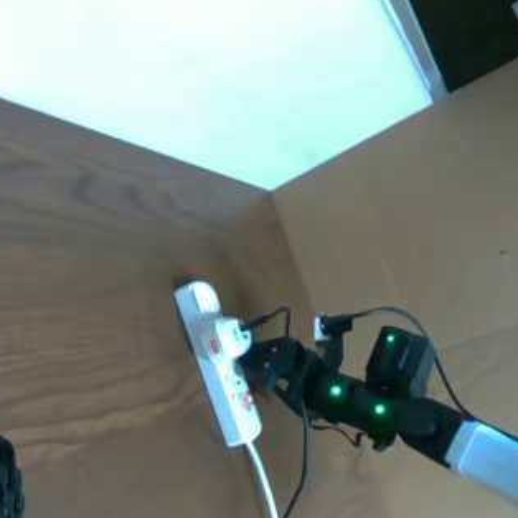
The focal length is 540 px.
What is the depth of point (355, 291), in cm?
100.6
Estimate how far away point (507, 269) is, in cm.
88.6
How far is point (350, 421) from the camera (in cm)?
61.8
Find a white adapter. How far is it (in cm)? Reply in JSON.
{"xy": [218, 339], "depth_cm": 63.0}
